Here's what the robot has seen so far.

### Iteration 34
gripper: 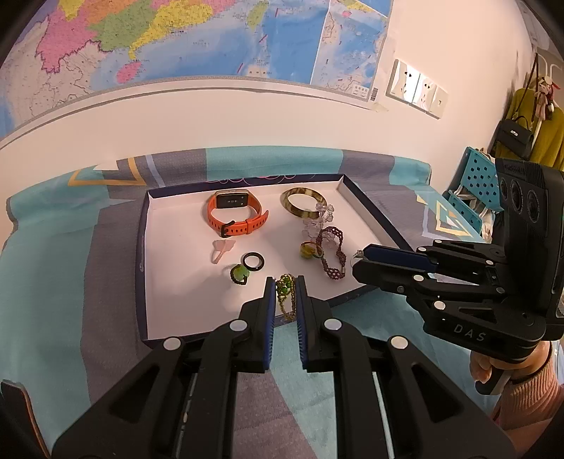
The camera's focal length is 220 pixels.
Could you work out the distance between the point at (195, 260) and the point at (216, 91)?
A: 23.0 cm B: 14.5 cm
A
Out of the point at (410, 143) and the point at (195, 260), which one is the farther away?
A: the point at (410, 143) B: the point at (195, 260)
A

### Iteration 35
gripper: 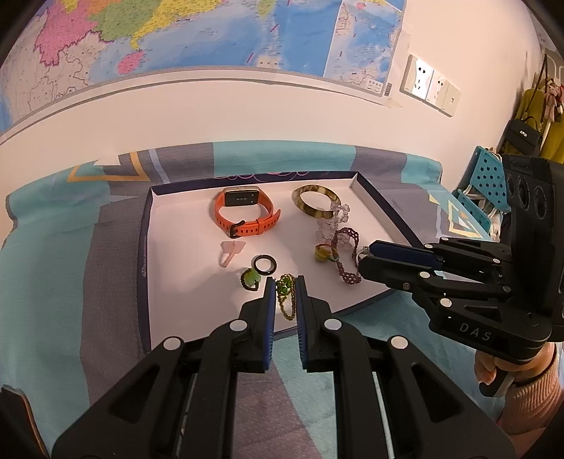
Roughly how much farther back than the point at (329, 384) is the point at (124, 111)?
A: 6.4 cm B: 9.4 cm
A
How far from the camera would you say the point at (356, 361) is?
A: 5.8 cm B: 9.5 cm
A

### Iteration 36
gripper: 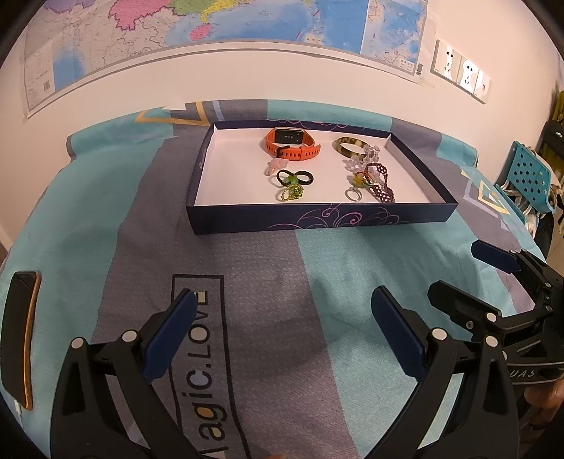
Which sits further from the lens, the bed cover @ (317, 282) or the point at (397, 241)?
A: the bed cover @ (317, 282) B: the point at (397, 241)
B
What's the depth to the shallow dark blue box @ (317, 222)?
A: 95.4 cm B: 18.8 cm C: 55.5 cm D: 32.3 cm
B
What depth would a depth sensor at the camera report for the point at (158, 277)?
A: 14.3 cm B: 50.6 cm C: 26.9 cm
A
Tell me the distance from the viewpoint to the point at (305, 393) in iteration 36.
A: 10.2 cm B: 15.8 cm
A
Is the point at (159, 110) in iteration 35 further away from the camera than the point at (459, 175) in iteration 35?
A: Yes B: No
B

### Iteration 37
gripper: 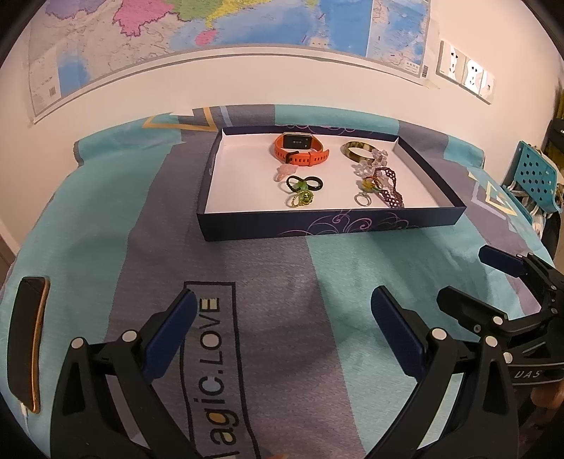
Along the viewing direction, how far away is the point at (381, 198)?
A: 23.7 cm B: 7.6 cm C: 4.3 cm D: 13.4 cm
A
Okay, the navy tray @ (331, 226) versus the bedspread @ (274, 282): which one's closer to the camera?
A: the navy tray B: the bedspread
B
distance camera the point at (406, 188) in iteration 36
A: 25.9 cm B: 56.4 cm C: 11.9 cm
A
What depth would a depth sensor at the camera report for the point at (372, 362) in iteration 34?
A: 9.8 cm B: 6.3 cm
B
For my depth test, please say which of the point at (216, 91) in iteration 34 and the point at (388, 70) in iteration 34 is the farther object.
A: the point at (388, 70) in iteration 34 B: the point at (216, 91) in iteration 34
A
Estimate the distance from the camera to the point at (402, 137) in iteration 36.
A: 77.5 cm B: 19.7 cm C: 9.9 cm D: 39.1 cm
D
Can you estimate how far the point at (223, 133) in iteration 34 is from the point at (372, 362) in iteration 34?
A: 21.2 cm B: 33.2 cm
B
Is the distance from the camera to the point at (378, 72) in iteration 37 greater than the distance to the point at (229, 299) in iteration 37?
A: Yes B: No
A
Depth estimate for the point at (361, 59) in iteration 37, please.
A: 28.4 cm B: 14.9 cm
A
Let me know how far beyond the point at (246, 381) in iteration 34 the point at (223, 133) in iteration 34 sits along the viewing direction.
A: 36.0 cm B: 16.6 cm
B
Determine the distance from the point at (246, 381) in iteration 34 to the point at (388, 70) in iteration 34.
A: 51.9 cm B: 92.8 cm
A
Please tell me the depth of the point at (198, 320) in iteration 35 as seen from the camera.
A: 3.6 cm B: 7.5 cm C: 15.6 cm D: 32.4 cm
C
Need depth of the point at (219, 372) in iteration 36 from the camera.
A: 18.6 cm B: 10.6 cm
B
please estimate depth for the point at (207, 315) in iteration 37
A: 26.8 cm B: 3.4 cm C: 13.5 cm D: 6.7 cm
C
